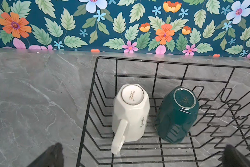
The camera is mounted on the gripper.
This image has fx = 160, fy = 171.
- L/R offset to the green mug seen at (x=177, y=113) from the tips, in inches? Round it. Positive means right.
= +3
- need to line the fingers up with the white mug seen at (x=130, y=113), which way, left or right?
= left
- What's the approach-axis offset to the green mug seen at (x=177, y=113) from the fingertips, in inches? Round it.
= 7
